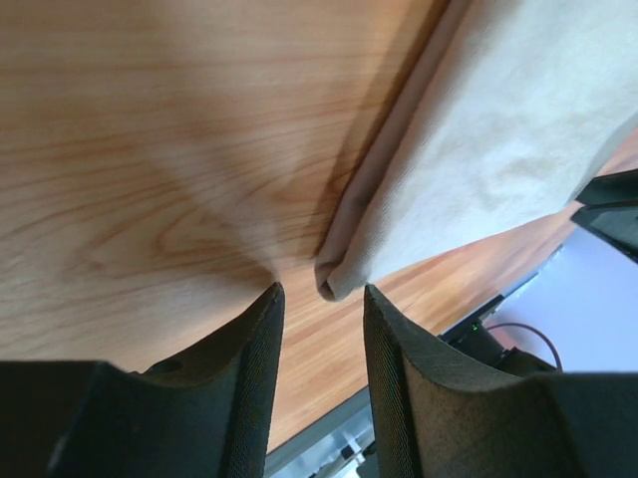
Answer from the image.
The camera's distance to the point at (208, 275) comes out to 0.12 m.
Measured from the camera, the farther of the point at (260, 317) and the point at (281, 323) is the point at (281, 323).
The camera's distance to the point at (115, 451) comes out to 0.04 m.
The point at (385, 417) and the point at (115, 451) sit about 0.07 m from each other.
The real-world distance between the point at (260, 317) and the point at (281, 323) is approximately 0.03 m.
